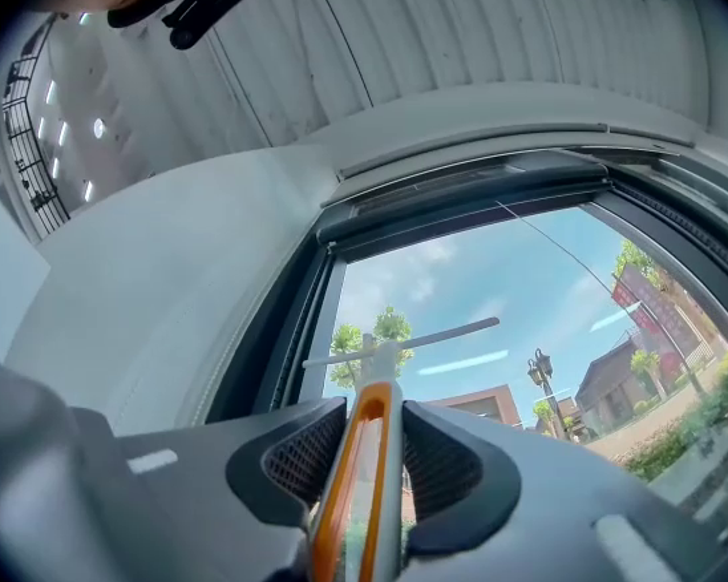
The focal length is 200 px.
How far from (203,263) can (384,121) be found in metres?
1.16

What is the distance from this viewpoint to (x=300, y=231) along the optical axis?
513mm

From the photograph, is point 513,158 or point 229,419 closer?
point 229,419

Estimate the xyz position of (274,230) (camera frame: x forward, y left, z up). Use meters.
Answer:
(0.407, 0.192, 0.129)

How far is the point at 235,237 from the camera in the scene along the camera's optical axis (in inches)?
11.89

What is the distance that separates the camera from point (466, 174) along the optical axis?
898mm

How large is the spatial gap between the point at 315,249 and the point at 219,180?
0.26m

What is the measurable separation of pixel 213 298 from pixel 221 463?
10.36 inches

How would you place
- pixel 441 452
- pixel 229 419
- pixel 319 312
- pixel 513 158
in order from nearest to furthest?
pixel 441 452
pixel 229 419
pixel 319 312
pixel 513 158

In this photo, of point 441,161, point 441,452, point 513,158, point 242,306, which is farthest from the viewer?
point 513,158

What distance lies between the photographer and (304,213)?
0.56m

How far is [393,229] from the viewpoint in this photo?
0.44 meters

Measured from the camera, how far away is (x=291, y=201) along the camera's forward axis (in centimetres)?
50.3

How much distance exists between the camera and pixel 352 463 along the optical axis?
0.238 ft

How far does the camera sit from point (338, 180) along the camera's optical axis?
39.70 inches

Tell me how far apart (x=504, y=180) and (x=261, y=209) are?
0.54 meters

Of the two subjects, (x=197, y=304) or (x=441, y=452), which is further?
(x=197, y=304)

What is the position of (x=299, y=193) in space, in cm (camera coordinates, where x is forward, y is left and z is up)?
(55.5, 19.2, 28.8)

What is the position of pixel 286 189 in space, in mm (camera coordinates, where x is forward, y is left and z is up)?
(489, 207, 268)

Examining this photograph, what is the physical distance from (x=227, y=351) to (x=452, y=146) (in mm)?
1204

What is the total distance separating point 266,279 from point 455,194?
1.410 feet

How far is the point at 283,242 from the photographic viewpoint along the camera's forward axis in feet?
1.41

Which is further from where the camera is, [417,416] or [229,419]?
[229,419]
